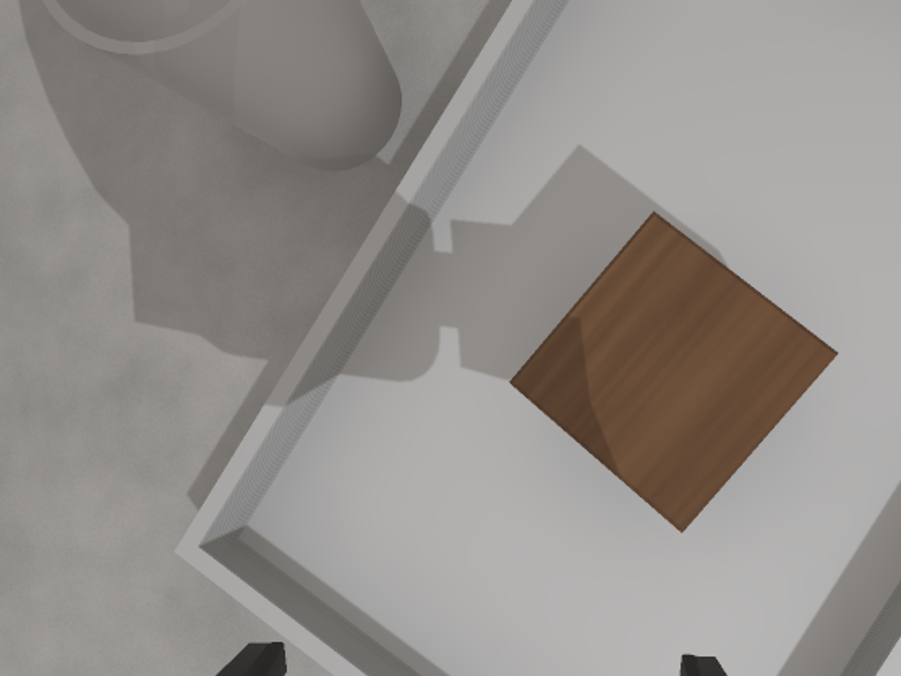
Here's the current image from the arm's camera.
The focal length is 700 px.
the 3d offset from hand to the block in hand frame
[A] right by 4 centimetres; down by 4 centimetres; forward by 6 centimetres
[B] right by 4 centimetres; up by 4 centimetres; forward by 6 centimetres
[C] left by 4 centimetres; down by 4 centimetres; forward by 6 centimetres
[D] left by 4 centimetres; up by 4 centimetres; forward by 6 centimetres
B
the 3d offset from hand to the tray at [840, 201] in hand frame
[A] right by 10 centimetres; down by 8 centimetres; forward by 12 centimetres
[B] left by 10 centimetres; down by 8 centimetres; forward by 12 centimetres
[C] left by 10 centimetres; up by 8 centimetres; forward by 12 centimetres
[D] right by 10 centimetres; up by 8 centimetres; forward by 12 centimetres
D
the 3d offset from hand to the surface at [457, 33] in hand frame
[A] right by 2 centimetres; down by 13 centimetres; forward by 18 centimetres
[B] right by 2 centimetres; up by 13 centimetres; forward by 18 centimetres
[C] left by 2 centimetres; down by 13 centimetres; forward by 18 centimetres
[D] left by 2 centimetres; up by 13 centimetres; forward by 18 centimetres
D
How far left/right must the TCP travel to sit in line with the surface at [321, 466]?
[A] right by 7 centimetres
[B] left by 7 centimetres
B
how far ahead of the gripper tips is the surface at [321, 466] along its axis
[A] 8 centimetres
[B] 12 centimetres
[C] 5 centimetres
[D] 3 centimetres
B
